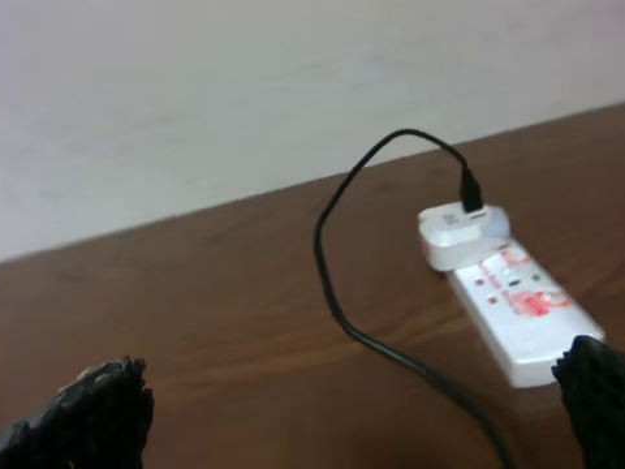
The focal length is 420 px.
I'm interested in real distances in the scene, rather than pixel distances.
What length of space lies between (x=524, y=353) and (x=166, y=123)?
1.660 ft

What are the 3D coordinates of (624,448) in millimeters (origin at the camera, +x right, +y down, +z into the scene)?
(58, 40, 75)

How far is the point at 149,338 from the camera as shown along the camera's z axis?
403mm

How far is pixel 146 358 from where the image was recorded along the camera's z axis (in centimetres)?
37.9

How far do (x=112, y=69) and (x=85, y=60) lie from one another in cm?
3.2

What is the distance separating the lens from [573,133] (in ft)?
1.762

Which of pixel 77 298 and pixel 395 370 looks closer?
pixel 395 370

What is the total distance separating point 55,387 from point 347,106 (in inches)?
17.77

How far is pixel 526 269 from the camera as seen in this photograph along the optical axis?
0.315 metres

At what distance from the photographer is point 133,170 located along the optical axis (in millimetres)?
600

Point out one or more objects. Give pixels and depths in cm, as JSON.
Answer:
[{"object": "pale wall", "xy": [253, 91], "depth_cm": 55.7}, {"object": "white strip", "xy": [518, 306], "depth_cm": 28.4}, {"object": "white plug", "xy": [460, 232], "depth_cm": 32.6}]

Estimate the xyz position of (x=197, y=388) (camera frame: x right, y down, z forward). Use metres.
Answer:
(-0.089, 0.120, 0.335)

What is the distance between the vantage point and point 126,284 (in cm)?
49.8

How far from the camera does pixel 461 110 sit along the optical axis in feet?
1.892

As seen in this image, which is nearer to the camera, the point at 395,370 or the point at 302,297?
the point at 395,370

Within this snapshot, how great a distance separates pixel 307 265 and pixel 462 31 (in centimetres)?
36.3

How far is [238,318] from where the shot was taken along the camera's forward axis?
395 mm

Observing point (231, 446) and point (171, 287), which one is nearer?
point (231, 446)
